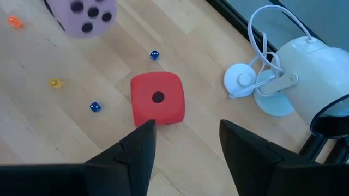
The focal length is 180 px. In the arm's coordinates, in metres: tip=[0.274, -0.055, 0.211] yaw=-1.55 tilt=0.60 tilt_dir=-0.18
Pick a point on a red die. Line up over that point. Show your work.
Red die: pixel (157, 100)
Where the gripper would land: (162, 134)
Error right in the image: about -0.015 m
Error up in the image: about 0.047 m
Image right, in the arm's axes = (cos(yaw), sin(yaw)) = (cos(-1.55), sin(-1.55)) = (0.021, -1.000)
Image up, in the arm's axes = (-sin(yaw), cos(yaw)) = (1.000, 0.021)
Move = error right * image right + error up * image up = -0.015 * (0.021, -1.000) + 0.047 * (1.000, 0.021) = (0.047, 0.016) m
Goal = tip + move = (0.274, -0.055) + (0.047, 0.016) = (0.321, -0.039) m
Distance to move = sqrt(0.047^2 + 0.016^2) = 0.050 m
Already lined up (within 0.02 m)? 0.050 >= 0.02, so no
